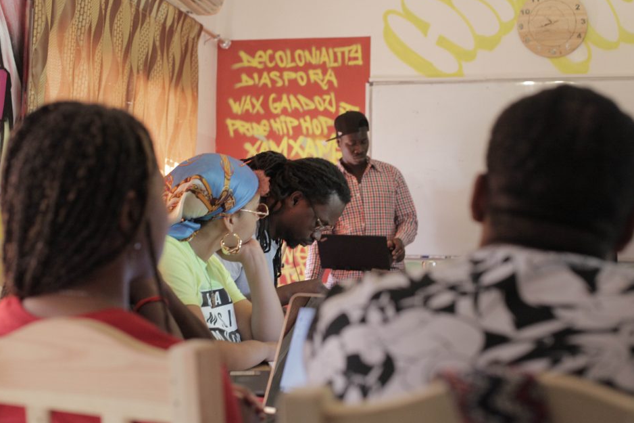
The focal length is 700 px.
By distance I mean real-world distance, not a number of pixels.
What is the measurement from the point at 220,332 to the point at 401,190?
231 cm

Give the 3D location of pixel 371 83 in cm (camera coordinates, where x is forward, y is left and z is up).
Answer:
(438, -34, 80)

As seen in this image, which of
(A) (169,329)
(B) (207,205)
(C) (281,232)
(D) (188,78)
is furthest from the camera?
(D) (188,78)

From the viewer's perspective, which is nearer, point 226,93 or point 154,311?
point 154,311

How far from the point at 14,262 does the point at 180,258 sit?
88cm

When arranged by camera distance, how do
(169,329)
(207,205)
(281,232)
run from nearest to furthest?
(169,329) < (207,205) < (281,232)

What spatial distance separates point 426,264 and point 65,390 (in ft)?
7.22

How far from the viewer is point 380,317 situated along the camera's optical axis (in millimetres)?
701

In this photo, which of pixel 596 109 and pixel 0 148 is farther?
pixel 0 148

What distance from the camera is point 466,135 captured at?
428 cm

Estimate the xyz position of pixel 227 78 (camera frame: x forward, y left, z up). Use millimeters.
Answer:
(4578, 587, 872)

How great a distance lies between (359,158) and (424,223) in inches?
27.2

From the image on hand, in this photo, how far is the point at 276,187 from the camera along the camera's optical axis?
2.43 meters

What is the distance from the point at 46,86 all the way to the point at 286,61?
6.50ft

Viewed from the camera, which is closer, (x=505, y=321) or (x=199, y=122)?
(x=505, y=321)

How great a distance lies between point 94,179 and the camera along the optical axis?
31.7 inches

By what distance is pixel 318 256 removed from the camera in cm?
376

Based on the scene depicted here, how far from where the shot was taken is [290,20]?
14.7 feet

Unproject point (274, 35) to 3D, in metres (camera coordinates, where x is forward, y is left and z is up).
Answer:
(4.50, 0.28, 1.13)

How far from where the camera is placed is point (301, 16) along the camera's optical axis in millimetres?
4466

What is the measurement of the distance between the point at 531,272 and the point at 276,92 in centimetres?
395

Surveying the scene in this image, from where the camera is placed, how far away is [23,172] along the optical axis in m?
0.82

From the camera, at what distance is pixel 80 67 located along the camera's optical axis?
9.87 feet
